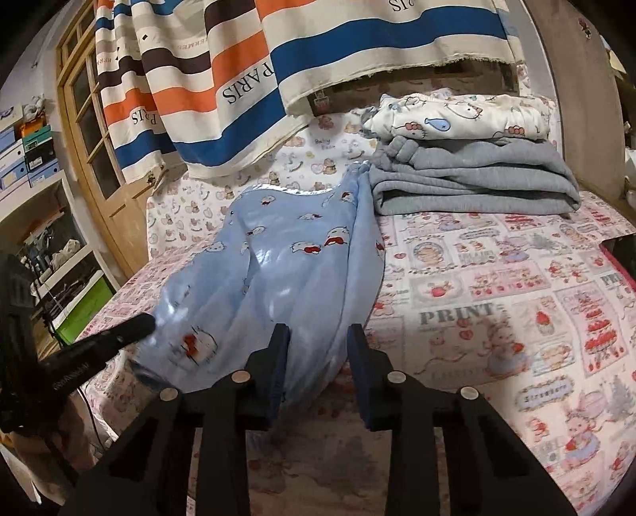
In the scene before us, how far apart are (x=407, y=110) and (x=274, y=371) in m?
0.32

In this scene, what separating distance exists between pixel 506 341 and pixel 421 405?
0.09 metres

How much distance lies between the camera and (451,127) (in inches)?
8.69

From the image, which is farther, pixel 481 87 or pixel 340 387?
pixel 481 87

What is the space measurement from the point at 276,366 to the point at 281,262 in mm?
147

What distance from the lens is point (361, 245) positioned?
204mm

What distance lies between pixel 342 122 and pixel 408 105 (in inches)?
7.32

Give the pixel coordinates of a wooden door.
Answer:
(88, 130)

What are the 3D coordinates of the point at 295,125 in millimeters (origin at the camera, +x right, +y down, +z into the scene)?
(-45, -284, 428)

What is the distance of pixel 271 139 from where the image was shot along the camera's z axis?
0.45 m

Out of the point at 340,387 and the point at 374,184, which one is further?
the point at 374,184

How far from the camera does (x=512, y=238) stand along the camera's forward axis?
17.6cm

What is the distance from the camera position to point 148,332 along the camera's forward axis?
149mm

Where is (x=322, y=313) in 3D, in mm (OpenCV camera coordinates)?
(2, 28, 149)

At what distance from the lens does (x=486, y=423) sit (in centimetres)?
5.0

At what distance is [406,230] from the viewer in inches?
9.59

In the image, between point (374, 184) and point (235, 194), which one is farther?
point (235, 194)

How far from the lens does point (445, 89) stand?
0.35 m
